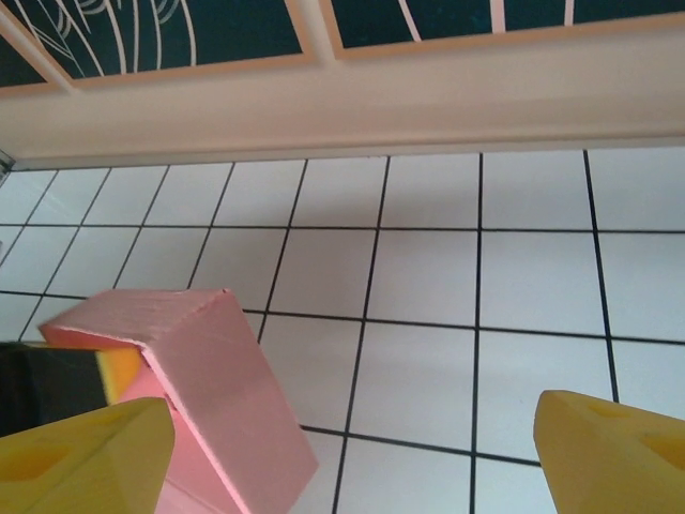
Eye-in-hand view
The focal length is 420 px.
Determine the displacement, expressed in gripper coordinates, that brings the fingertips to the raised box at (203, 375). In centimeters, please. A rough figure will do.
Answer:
It's 6 cm to the left, 4 cm down and 6 cm forward in the gripper's frame.
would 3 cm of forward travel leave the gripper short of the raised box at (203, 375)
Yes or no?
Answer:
Yes
